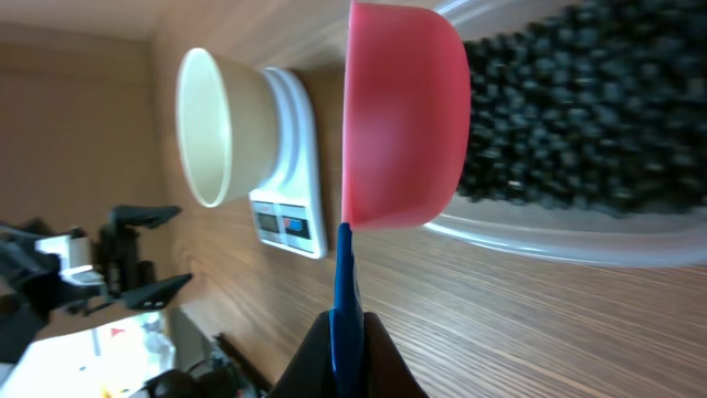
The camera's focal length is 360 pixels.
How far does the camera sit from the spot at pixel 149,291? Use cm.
approx. 43.9 centimetres
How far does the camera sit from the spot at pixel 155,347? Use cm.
approx. 203.7 centimetres
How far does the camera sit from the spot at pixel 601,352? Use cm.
approx. 20.3 centimetres
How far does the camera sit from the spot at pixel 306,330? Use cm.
approx. 47.7 centimetres
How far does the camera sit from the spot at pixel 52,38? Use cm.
approx. 89.0 centimetres
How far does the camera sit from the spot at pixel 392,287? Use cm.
approx. 33.3 centimetres
